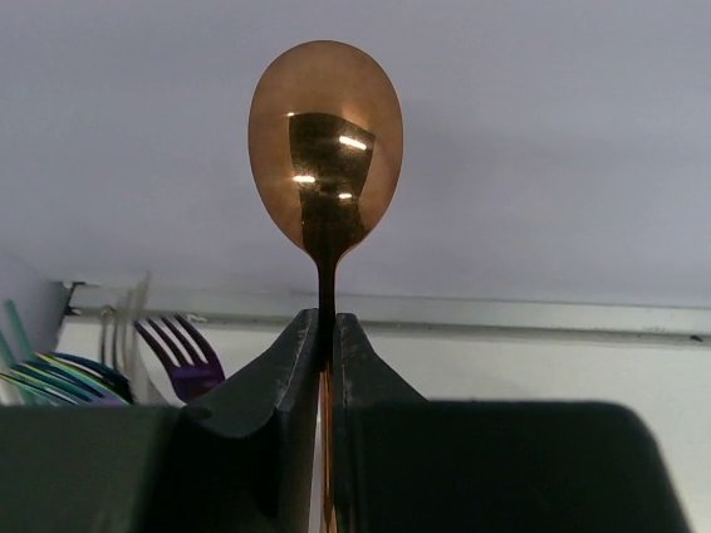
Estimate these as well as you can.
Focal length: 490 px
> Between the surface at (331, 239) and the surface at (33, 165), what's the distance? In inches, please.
9.4 inches
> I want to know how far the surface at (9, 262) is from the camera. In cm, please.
37.9 centimeters
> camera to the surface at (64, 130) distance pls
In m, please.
0.246 meters
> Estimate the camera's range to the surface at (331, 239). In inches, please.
5.0 inches
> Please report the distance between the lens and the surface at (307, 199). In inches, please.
4.9 inches
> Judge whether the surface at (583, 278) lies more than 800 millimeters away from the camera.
No
